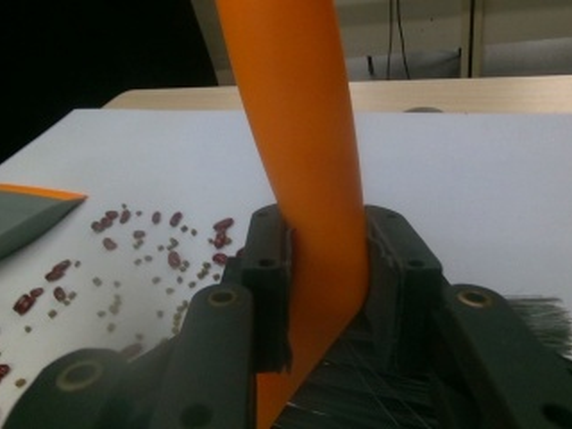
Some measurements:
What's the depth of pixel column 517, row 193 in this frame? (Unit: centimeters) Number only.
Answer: 26.1
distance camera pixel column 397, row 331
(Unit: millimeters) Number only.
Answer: 75
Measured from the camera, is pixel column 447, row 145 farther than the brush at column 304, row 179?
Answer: Yep.
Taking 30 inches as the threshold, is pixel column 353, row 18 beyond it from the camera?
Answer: Yep.
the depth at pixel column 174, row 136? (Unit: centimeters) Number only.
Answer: 46.6
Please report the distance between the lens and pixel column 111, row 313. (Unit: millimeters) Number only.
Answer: 284
